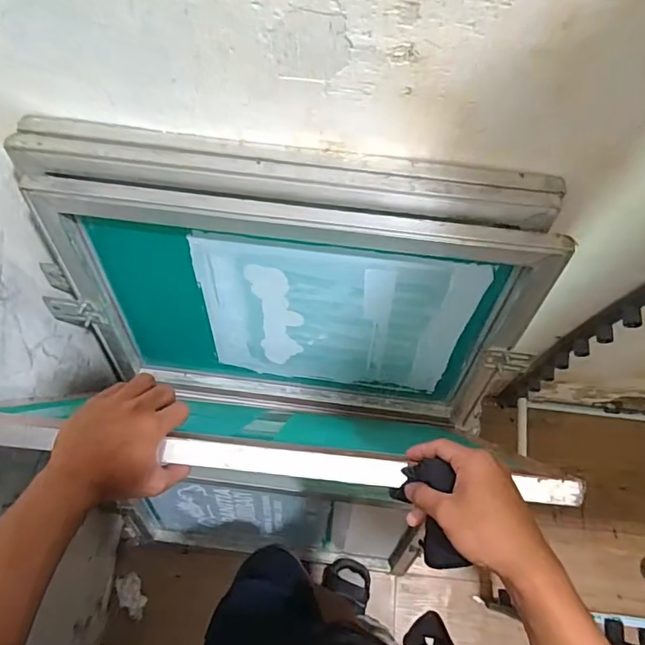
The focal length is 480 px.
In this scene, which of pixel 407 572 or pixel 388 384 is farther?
pixel 407 572

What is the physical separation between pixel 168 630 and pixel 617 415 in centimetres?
134.8

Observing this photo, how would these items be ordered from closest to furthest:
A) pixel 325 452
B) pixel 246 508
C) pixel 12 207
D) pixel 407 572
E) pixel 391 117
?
pixel 325 452, pixel 391 117, pixel 12 207, pixel 246 508, pixel 407 572

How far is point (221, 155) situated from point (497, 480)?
1.521 ft

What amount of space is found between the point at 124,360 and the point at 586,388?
1167 millimetres

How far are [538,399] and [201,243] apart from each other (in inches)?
44.31

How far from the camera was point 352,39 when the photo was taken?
0.457 meters

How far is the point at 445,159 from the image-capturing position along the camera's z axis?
578 mm

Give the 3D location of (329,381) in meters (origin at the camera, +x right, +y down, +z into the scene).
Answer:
(0.013, 0.111, 0.897)

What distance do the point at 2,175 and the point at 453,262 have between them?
63.4 cm

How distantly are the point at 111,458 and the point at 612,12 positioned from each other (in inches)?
23.01

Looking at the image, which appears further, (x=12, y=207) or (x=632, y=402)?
(x=632, y=402)

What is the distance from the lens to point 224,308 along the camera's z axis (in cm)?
76.2

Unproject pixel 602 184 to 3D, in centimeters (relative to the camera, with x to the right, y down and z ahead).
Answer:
(34.3, -16.9, 58.9)

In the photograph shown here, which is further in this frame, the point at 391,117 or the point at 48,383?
the point at 48,383

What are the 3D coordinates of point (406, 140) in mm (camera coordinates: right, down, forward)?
(97, -211, 558)

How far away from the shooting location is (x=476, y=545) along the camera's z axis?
37.8 centimetres

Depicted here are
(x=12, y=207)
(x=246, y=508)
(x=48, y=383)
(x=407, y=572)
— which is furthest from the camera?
(x=407, y=572)

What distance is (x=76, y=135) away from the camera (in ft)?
1.918

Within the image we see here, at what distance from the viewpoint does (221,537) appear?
3.916 feet

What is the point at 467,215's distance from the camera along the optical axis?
0.586 meters

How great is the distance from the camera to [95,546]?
3.552 ft

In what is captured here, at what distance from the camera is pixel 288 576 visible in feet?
2.645
